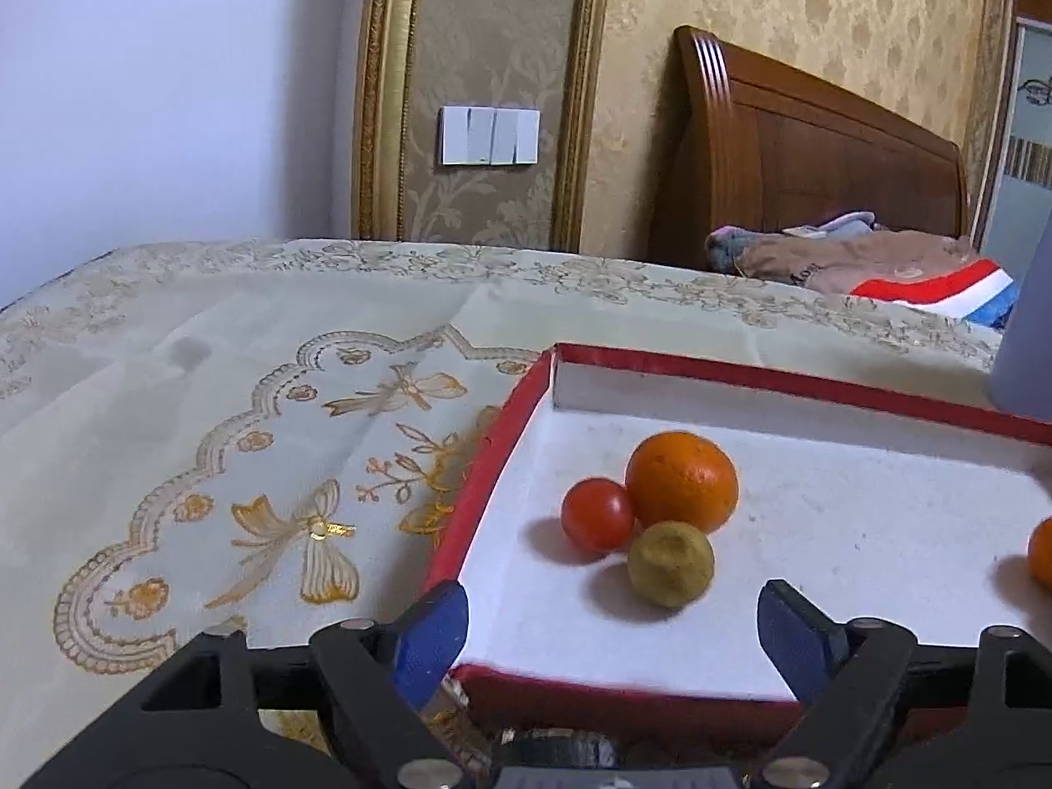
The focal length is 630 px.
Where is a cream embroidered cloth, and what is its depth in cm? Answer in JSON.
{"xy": [191, 438], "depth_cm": 25.5}
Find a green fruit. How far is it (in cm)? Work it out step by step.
Position in the image: (672, 555)
Endpoints: (670, 521), (670, 608)
Span in pixels = 608 − 521 = 87 px
Actual span ≈ 2.9 cm
Distance = focal length × actual span ÷ span in pixels = 630 × 2.9 ÷ 87 = 21.0 cm
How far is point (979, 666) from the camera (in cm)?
7.8
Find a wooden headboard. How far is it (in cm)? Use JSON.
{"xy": [779, 148], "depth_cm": 126.1}
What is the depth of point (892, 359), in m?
0.47
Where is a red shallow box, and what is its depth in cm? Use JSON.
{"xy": [891, 505], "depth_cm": 27.5}
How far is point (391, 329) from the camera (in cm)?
39.3
